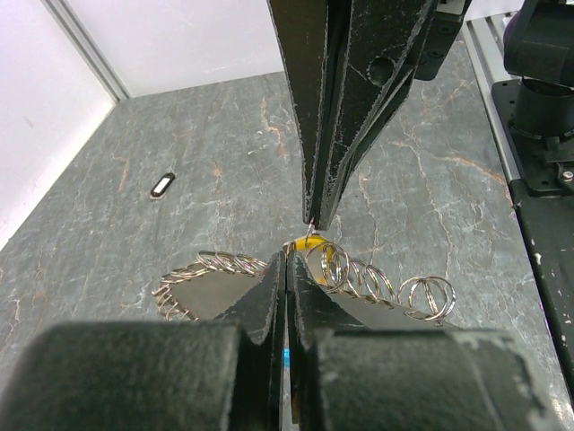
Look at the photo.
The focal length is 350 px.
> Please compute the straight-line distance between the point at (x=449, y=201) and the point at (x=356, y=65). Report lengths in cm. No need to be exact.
31 cm
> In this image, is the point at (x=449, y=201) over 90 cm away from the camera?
Nope
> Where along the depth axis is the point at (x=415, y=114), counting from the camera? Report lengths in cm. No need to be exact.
48 cm
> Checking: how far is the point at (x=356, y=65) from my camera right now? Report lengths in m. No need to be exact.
0.11 m
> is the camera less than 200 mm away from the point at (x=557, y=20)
Nope
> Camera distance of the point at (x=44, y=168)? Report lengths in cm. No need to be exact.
64 cm
